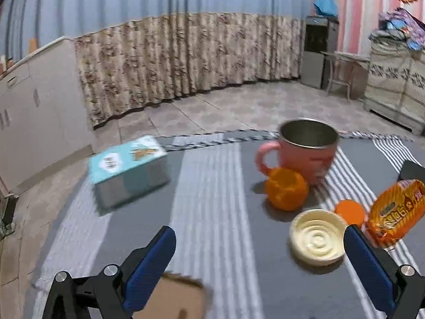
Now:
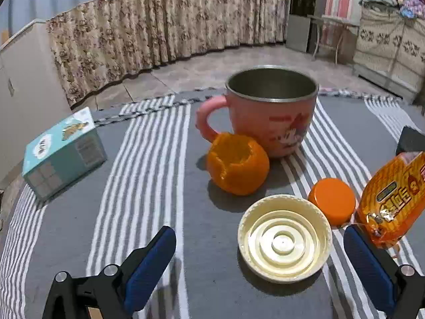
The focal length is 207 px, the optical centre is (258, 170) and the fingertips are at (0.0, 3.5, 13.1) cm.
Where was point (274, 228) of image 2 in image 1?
[312, 231]
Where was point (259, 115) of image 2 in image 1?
[303, 157]
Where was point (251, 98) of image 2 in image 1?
[298, 145]
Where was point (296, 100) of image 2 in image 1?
[327, 147]
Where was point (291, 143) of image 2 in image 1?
[321, 175]
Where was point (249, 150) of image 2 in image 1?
[296, 180]
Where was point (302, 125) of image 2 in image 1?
[329, 164]
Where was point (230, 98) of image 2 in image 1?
[283, 144]
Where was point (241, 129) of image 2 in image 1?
[288, 165]
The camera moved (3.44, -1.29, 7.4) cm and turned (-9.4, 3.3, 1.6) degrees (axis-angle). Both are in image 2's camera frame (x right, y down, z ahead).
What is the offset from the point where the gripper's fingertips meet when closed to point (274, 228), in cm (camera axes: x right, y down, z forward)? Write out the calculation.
Same point in image 1: (312, 231)
Lens distortion: too large to triangulate
Depth by eye: about 13.7 cm
Right of the camera = (x - centre x) * depth / focal length = (274 - 258) * 13.7 / 207 = 1.1 cm
Down from the camera = (y - centre y) * depth / focal length = (228 - 170) * 13.7 / 207 = 3.8 cm
From the fingertips = (right, down, depth) - fingertips = (1.1, 3.8, 13.7) - (0.0, 3.5, 13.1) = (1.1, 0.3, 0.6) cm
Between the fingers? yes
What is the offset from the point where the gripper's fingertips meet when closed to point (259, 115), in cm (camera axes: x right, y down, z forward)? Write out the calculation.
Same point in image 1: (303, 157)
Lens distortion: small
Corrected for the turn = (303, 157) rotated by (9.4, -3.3, -1.6) degrees = (291, 121)
Shift in x = 291 - 259 = 32 px
Pixels from centre = 291 - 258 = 33 px
Depth = (focal length * move right - pixels from centre * move ahead) / shift = (207 * 3.44 - 33 * 7.4) / 32 = (712.08 - 244.2) / 32 = 467.88 / 32 = 14.6 cm
Right of the camera = (x - centre x) * depth / focal length = (259 - 258) * 14.6 / 207 = 0.1 cm
Down from the camera = (y - centre y) * depth / focal length = (115 - 170) * 14.6 / 207 = -3.9 cm
From the fingertips = (right, down, depth) - fingertips = (0.1, -3.9, 14.6) - (0.0, 3.5, 13.1) = (0.1, -7.4, 1.5) cm
Between the fingers? no
